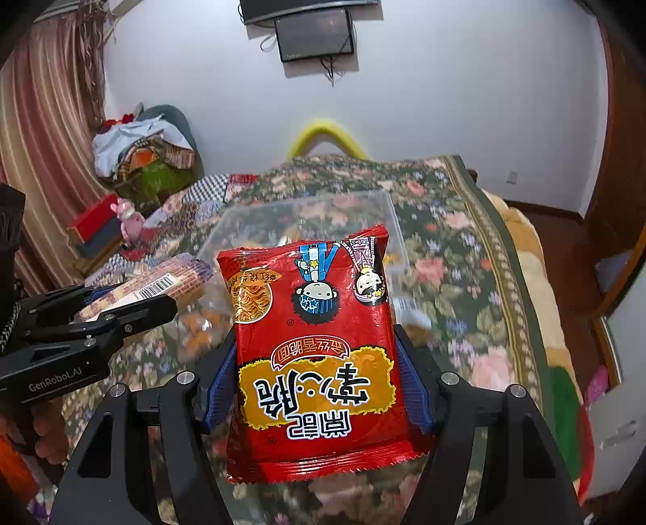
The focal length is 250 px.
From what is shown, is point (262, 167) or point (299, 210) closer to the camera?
point (299, 210)

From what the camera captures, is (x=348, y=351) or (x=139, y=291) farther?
(x=139, y=291)

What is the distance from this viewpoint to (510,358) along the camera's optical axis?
187mm

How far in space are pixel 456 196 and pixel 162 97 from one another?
6.318 ft

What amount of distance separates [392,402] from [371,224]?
0.326 meters

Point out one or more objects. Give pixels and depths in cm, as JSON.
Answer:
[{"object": "noodle packet", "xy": [315, 347], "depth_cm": 9.6}]

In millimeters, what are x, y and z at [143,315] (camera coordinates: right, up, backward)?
(-100, -28, -119)

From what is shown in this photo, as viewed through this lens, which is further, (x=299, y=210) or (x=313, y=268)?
(x=299, y=210)

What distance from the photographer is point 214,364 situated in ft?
0.269

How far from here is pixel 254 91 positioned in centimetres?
119.3

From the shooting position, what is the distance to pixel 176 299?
14.5 cm

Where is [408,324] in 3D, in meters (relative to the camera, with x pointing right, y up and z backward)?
(0.084, -0.051, -0.212)

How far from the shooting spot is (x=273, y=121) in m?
1.324

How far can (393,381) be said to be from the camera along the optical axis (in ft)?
0.282

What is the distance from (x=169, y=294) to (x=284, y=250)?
88 mm

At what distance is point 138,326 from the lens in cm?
11.4

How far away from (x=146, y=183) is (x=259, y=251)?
1.603 metres

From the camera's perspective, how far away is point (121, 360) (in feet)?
0.957
